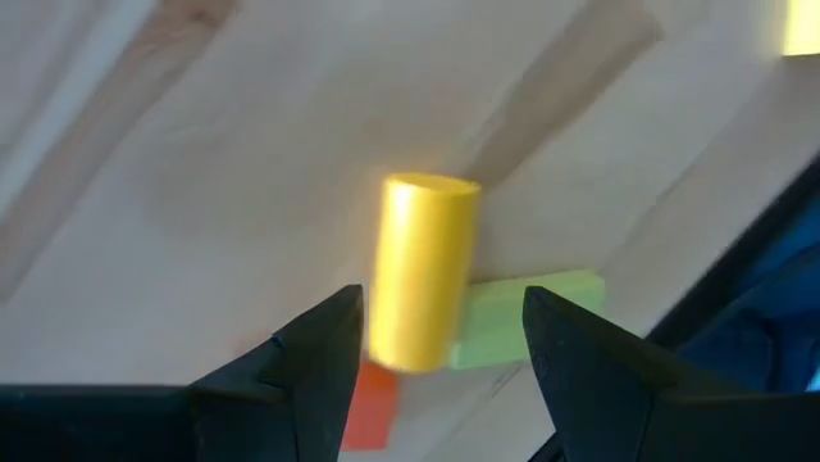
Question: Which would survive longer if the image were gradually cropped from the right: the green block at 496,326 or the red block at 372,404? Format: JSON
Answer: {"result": "the red block"}

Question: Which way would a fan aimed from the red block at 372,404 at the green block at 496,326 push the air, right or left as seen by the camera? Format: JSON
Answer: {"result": "right"}

